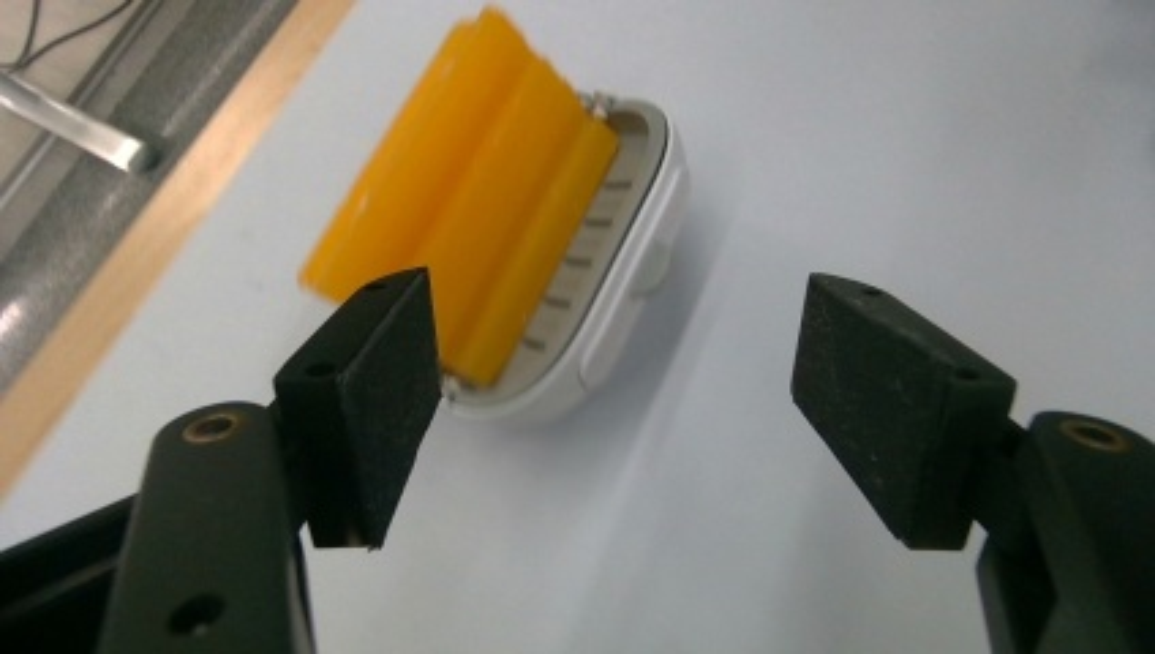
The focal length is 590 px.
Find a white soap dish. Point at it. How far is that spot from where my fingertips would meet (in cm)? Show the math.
Where the fingertips would meet: at (603, 301), depth: about 10.8 cm
White soap dish: at (619, 303), depth: about 21.0 cm
Forward = object depth - fingertip depth = 21.0 - 10.8 = 10.2 cm
Right of the fingertips: about 1.0 cm
Down from the fingertips: about -0.4 cm
Total distance = sqrt(forward^2 + right^2 + down^2) = sqrt(10.2^2 + 1.0^2 + (-0.4)^2) = 10.3 cm
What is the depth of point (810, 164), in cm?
25.3
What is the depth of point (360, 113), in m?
0.307
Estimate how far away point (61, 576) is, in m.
0.065
